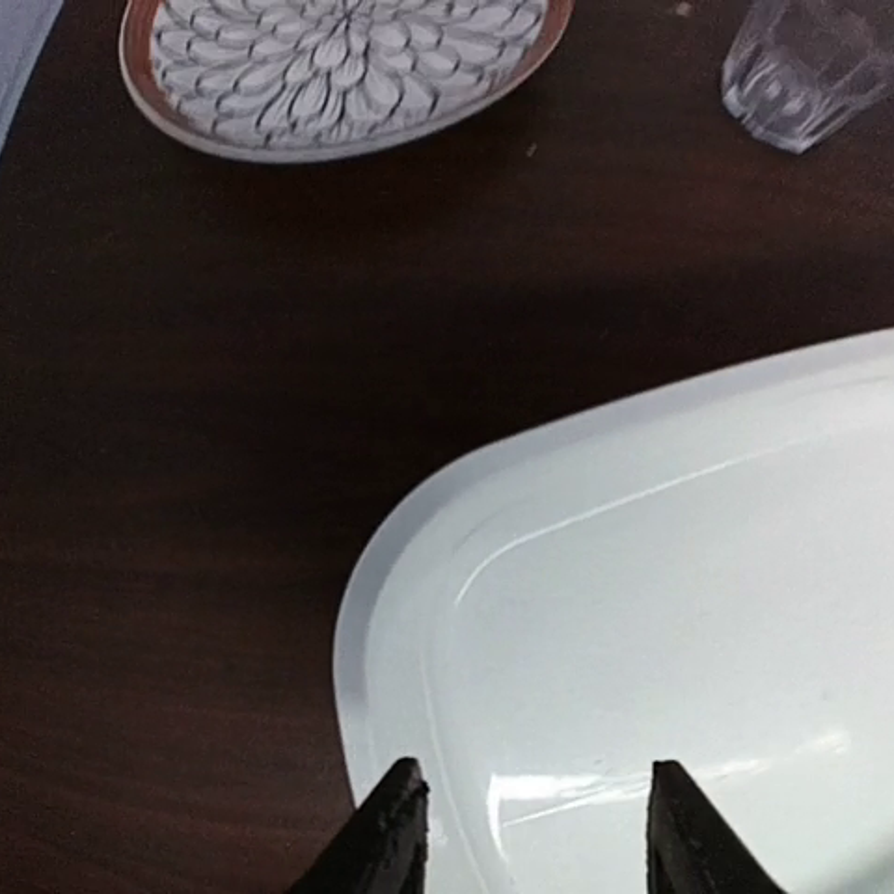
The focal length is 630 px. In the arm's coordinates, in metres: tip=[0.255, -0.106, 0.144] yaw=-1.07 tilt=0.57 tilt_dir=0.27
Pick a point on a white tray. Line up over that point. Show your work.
White tray: pixel (811, 576)
Going straight down, the gripper lands at: (486, 655)
Offset right in the picture ≈ 0.137 m
Offset up in the picture ≈ 0.026 m
Picture right, in the arm's axes = (cos(yaw), sin(yaw)) = (cos(-1.07), sin(-1.07)) = (0.480, -0.877)
Picture up, in the arm's axes = (-sin(yaw), cos(yaw)) = (0.877, 0.480)
Move = offset right × picture right + offset up × picture up = 0.137 × (0.480, -0.877) + 0.026 × (0.877, 0.480) = (0.089, -0.108) m
New position = tip + move = (0.255, -0.106) + (0.089, -0.108) = (0.344, -0.214) m
Length of the move = √(0.089² + (-0.108)²) = 0.140 m
Lined up before moving (within 0.02 m)? 0.140 ≥ 0.02, so no
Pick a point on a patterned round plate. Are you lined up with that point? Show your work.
Patterned round plate: pixel (244, 79)
Going straight down, the gripper lands at: (486, 655)
Offset right in the picture ≈ -0.117 m
Offset up in the picture ≈ 0.243 m
Picture right, in the arm's axes = (cos(yaw), sin(yaw)) = (cos(-1.07), sin(-1.07)) = (0.480, -0.877)
Picture up, in the arm's axes = (-sin(yaw), cos(yaw)) = (0.877, 0.480)
Move = offset right × picture right + offset up × picture up = -0.117 × (0.480, -0.877) + 0.243 × (0.877, 0.480) = (0.157, 0.219) m
New position = tip + move = (0.255, -0.106) + (0.157, 0.219) = (0.412, 0.113) m
Length of the move = √(0.157² + 0.219²) = 0.269 m
Lined up (within 0.02 m)? 0.269 ≥ 0.02, so no
